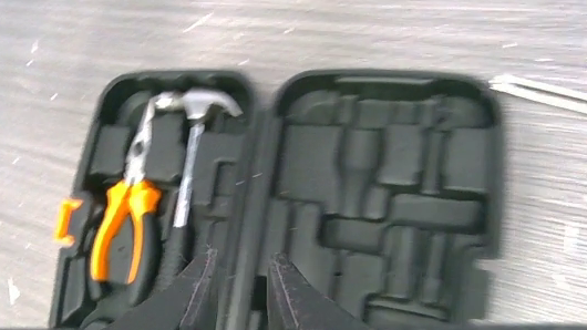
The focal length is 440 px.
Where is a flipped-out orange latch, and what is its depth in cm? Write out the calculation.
Pixel: (70, 204)
Opposite edges: (62, 244), (72, 199)
Apparent size = sqrt((72 - 62)**2 + (244 - 199)**2) = 46 px
True size ~ 3.7 cm
Depth = focal length * true size / apparent size = 440 * 3.7 / 46 = 35.4 cm
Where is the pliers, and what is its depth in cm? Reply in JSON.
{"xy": [134, 197], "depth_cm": 33.0}
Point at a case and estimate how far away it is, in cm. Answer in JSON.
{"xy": [368, 175], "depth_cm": 28.2}
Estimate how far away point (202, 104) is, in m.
0.33
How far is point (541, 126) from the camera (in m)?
0.26
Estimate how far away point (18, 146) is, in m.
0.42
